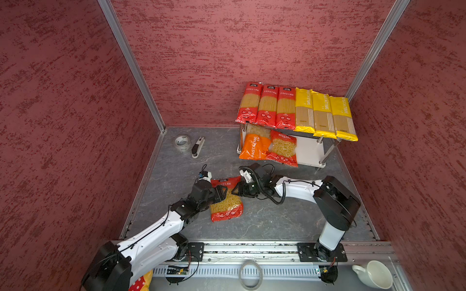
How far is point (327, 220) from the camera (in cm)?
51.2
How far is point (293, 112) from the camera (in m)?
0.782
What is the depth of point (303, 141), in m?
1.079
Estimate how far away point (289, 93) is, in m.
0.857
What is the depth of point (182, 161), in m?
1.058
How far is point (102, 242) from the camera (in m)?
0.731
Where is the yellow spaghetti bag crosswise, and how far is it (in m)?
(305, 113), 0.780 m
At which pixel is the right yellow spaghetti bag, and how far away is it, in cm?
(344, 125), 73.6 cm
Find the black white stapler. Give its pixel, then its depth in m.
(196, 148), 1.065 m
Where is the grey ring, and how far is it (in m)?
(256, 263), 0.742 m
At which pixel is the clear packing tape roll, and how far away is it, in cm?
(182, 142), 114.2 cm
